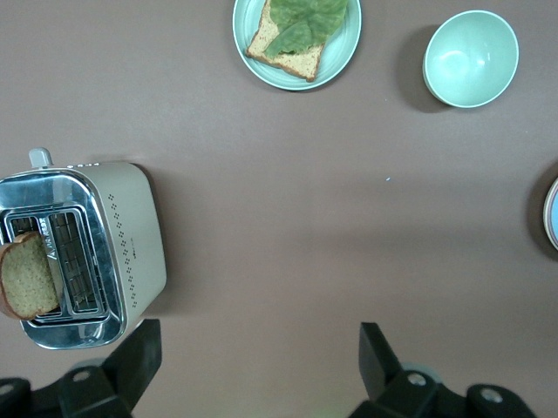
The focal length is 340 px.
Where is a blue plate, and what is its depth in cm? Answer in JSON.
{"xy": [340, 48], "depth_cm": 53.4}
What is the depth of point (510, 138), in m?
0.563
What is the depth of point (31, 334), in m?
0.468
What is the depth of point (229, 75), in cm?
55.7
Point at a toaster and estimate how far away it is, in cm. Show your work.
Pixel: (91, 211)
Opposite edges: (66, 166), (101, 345)
Span in pixels = √((101 − 66)² + (345 − 166)²) = 182 px
Real span ≈ 24.7 cm
Distance from the camera = focal length × real span / span in pixels = 340 × 24.7 / 182 = 46.1 cm
